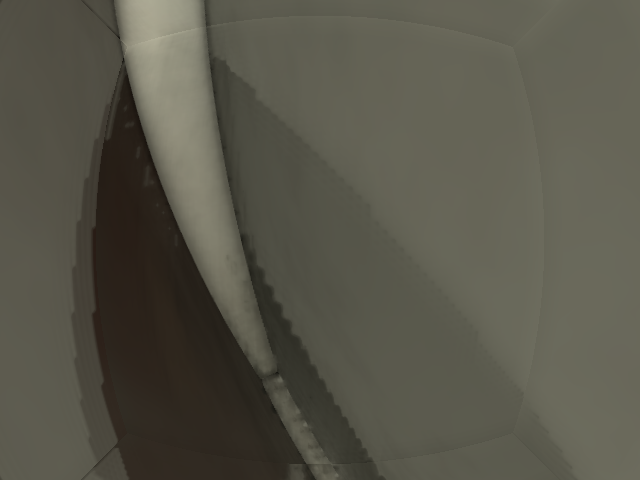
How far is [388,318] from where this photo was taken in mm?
119

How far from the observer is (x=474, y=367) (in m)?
0.077

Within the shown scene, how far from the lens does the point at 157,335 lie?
0.119 metres

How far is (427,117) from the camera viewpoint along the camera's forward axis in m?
0.064

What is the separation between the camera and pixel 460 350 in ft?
0.267

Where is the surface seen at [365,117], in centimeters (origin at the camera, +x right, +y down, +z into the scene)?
(1.5, -4.0, 8.6)

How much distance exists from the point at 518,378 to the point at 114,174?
0.203 metres

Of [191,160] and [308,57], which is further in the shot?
[191,160]

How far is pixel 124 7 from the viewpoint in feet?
0.583

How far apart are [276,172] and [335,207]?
77 millimetres

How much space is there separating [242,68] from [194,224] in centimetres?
32.9

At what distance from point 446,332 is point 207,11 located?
34.8 centimetres

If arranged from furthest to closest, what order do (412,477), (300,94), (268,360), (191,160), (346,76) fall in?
(268,360)
(191,160)
(412,477)
(300,94)
(346,76)

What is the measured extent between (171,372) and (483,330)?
13.1cm

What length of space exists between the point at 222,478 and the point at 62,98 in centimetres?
17.4

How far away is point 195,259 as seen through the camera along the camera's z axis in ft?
1.671

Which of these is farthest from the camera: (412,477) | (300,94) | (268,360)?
(268,360)

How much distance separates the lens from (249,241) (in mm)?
431

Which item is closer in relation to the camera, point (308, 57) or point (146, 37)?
point (308, 57)

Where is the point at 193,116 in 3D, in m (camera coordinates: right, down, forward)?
(-0.165, -0.161, 0.323)

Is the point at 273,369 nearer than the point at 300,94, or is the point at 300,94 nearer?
the point at 300,94

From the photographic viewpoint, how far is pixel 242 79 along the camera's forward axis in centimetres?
18.7

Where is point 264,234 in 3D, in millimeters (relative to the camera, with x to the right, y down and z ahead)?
(-59, -6, 301)
